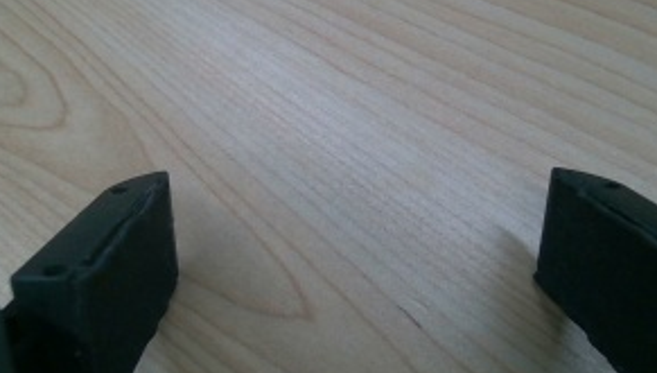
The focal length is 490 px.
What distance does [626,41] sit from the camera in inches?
5.37

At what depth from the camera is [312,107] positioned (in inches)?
4.90

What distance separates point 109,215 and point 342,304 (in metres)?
0.051

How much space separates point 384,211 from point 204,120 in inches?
1.97

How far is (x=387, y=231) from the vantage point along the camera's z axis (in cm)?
11.0

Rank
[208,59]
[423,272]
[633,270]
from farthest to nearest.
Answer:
[208,59] → [423,272] → [633,270]

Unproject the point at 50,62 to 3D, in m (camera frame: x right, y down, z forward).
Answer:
(-0.075, -0.034, 0.129)

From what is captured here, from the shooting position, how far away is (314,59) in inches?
5.17

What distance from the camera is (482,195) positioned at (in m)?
0.115

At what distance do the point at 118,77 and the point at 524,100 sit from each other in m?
0.107

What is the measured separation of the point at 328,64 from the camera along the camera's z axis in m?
0.131

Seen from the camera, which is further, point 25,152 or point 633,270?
point 25,152

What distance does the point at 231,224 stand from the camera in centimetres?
11.0

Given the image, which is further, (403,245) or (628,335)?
(403,245)

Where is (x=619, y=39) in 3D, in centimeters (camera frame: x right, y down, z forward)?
(8.2, -4.1, 13.7)

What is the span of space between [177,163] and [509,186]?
0.258ft

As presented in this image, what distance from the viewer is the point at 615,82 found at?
13.0 cm

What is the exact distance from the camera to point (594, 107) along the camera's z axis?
0.415ft

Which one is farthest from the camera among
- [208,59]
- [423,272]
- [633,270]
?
[208,59]

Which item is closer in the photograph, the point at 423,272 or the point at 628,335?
the point at 628,335

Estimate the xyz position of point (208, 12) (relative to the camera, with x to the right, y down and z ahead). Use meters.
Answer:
(-0.035, -0.050, 0.138)

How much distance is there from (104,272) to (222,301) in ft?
0.138

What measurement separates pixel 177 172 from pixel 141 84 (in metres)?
0.029
